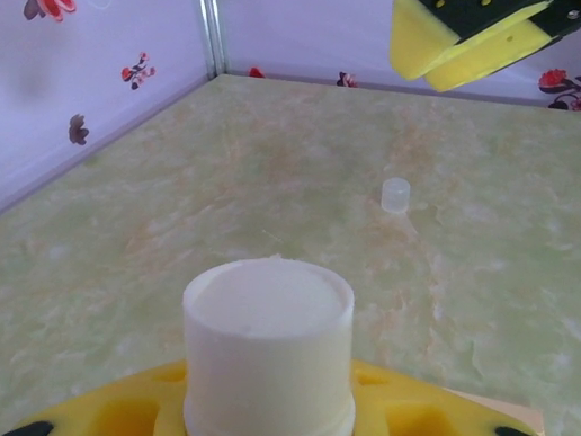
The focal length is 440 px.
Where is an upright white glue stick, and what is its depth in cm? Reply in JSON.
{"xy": [268, 371], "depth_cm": 5.4}
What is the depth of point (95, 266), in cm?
40.6
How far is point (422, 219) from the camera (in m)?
0.412
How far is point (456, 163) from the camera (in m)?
0.482
